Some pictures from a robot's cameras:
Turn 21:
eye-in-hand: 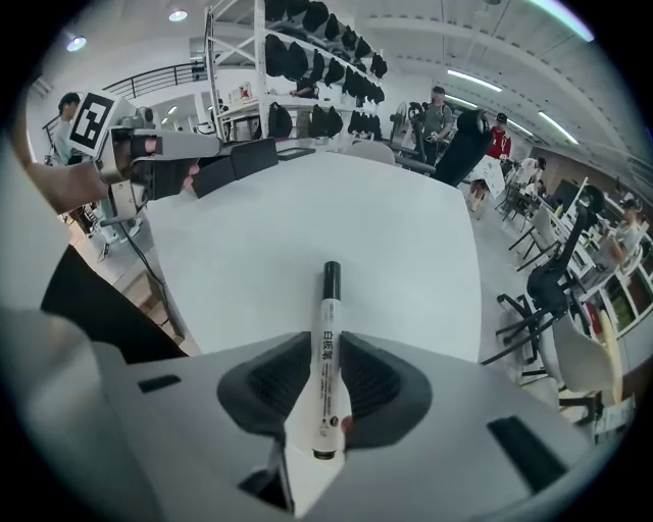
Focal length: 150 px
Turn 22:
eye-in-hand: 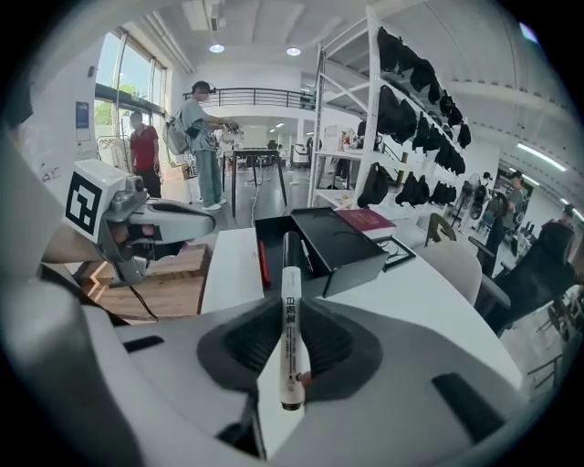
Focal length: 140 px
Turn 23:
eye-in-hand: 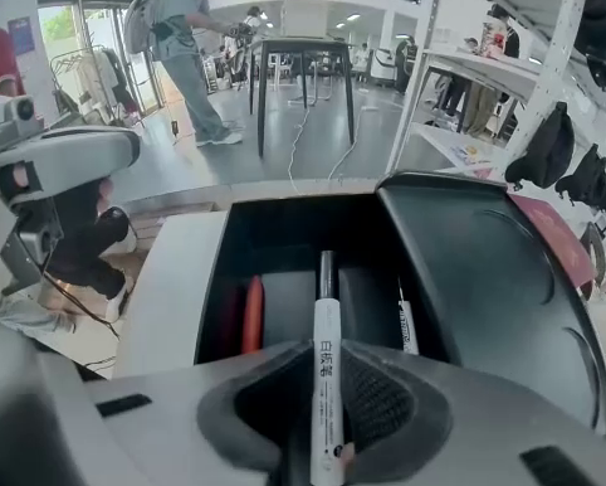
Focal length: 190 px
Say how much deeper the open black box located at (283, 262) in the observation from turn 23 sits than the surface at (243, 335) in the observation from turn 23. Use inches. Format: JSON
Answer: {"result_in": 1.6}
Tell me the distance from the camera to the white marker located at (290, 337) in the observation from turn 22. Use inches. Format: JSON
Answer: {"result_in": 3.8}
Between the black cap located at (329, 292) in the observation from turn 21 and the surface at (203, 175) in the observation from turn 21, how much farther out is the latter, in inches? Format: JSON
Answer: {"result_in": 5.0}
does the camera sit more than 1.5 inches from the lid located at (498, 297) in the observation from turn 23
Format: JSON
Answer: {"result": true}
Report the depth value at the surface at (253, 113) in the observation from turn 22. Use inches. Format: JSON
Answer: {"result_in": 168.5}
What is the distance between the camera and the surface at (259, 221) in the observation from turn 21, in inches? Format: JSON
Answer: {"result_in": 8.3}
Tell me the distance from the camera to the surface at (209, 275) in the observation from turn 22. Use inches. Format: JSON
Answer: {"result_in": 10.8}
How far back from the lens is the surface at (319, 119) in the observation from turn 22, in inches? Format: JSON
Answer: {"result_in": 35.8}
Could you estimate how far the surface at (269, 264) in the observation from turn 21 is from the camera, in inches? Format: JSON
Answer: {"result_in": 6.2}
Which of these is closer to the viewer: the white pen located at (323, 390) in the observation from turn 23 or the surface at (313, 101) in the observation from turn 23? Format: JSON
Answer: {"result": "white pen located at (323, 390) in the observation from turn 23"}
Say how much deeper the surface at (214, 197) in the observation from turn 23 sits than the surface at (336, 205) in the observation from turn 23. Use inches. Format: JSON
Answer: {"result_in": 38.2}
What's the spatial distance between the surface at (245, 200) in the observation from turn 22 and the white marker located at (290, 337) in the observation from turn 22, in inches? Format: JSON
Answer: {"result_in": 81.8}
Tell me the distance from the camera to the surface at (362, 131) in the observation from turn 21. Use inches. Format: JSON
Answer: {"result_in": 58.7}
